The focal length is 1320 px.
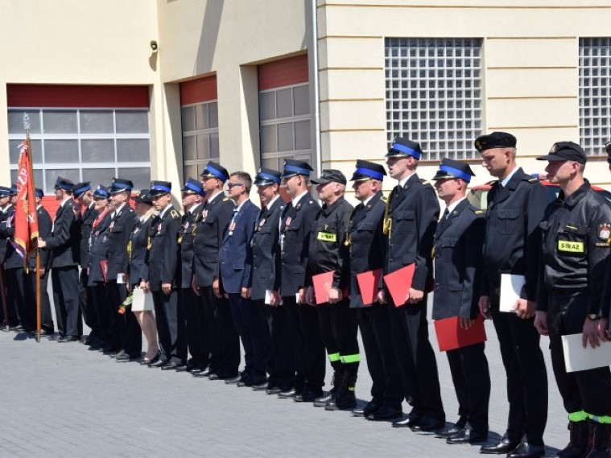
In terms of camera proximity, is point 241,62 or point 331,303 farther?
point 241,62

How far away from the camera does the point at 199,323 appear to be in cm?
1316

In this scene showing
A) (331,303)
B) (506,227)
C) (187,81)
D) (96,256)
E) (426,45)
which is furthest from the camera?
(187,81)

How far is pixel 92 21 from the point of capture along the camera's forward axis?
93.3ft

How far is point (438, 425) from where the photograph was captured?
9.38 m

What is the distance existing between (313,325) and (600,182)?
39.1ft

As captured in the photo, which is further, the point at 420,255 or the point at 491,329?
the point at 491,329

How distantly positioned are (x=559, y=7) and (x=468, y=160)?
300 centimetres

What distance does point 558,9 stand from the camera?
22098 mm

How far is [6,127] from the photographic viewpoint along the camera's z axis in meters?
27.9

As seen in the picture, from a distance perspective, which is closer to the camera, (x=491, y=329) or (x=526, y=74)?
(x=491, y=329)

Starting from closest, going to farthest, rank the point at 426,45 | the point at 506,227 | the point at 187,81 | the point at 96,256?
the point at 506,227 < the point at 96,256 < the point at 426,45 < the point at 187,81

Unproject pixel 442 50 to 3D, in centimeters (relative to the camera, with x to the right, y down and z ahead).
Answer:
(227, -296, 2183)

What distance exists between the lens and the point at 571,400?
314 inches

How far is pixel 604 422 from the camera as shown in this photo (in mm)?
7662

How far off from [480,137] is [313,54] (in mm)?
13189

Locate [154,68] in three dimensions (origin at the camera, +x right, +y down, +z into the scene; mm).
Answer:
(-3332, -3544, 28997)

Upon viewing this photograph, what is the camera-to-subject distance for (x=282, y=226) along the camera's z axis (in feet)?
37.6

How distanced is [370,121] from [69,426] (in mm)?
12110

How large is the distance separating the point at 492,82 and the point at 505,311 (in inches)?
549

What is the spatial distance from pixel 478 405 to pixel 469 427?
0.18 metres

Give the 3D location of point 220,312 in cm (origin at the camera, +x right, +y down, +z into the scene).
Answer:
(-82, 81, 1273)

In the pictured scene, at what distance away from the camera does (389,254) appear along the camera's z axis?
969 cm
